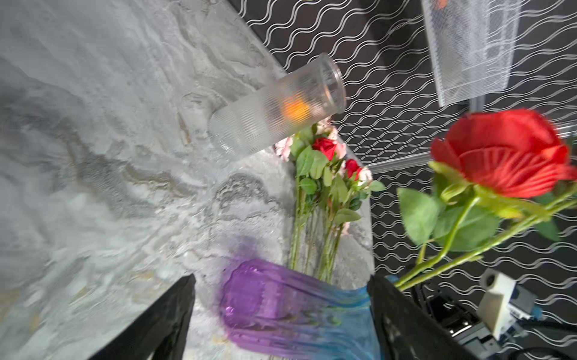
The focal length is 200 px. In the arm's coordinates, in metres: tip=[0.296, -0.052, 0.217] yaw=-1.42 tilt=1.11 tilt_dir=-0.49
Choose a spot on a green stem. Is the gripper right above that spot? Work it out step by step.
Green stem: pixel (451, 236)
Spot straight below the gripper: (134, 263)
Offset right in the image ≈ 0.153 m
Offset up in the image ≈ 0.020 m
Image right, in the arm's axes = (cos(yaw), sin(yaw)) = (cos(-1.42), sin(-1.42)) = (0.150, -0.989)
Image up, in the arm's axes = (-sin(yaw), cos(yaw)) = (0.989, 0.150)
Move = offset right × image right + offset up × image up = 0.153 × (0.150, -0.989) + 0.020 × (0.989, 0.150) = (0.043, -0.148) m
Target = tip + move = (0.296, -0.052) + (0.043, -0.148) = (0.339, -0.200) m
Distance to move = √(0.043² + (-0.148)²) = 0.154 m
Lined up (within 0.02 m)? 0.154 ≥ 0.02, so no
